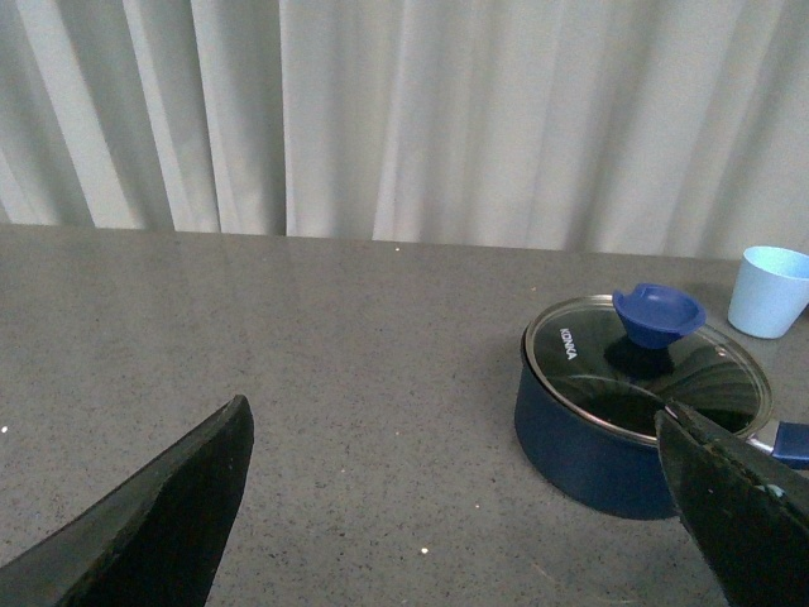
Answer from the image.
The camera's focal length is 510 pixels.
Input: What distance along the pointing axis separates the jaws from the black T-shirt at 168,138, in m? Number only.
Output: Not in the image.
